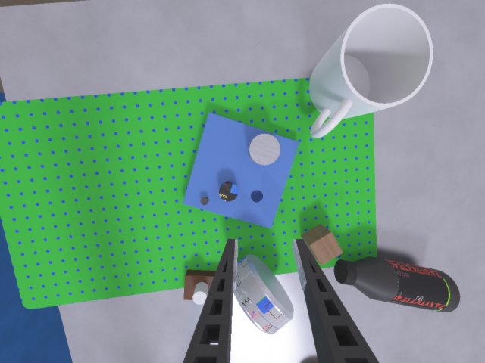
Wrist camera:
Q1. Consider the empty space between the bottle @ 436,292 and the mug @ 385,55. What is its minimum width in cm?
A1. 16.6 cm

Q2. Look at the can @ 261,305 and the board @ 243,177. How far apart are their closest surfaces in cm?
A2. 3.8 cm

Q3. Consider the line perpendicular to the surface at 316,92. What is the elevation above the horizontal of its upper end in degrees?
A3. 4 degrees

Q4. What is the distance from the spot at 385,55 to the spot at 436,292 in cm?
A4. 29.6 cm

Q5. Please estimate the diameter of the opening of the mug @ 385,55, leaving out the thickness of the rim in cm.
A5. 8.5 cm

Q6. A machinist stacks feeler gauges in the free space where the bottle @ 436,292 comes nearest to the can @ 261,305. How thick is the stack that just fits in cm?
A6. 7.0 cm

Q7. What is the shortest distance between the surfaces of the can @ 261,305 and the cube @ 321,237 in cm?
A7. 5.8 cm

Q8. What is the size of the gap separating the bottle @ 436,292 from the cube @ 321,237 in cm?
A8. 1.5 cm

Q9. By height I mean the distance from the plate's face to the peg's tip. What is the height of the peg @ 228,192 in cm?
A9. 1.5 cm

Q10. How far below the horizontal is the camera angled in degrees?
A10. 82 degrees

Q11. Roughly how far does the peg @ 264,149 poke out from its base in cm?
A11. 2.4 cm

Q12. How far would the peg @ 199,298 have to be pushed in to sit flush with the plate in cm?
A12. 1.9 cm

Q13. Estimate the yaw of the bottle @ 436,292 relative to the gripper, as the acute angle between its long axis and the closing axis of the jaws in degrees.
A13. 14 degrees

